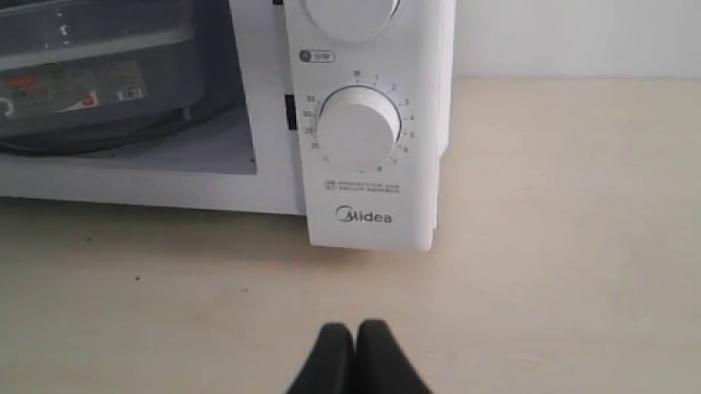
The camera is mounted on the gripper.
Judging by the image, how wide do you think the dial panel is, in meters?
About 0.046 m, judging by the image.
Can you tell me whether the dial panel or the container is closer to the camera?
The dial panel is closer.
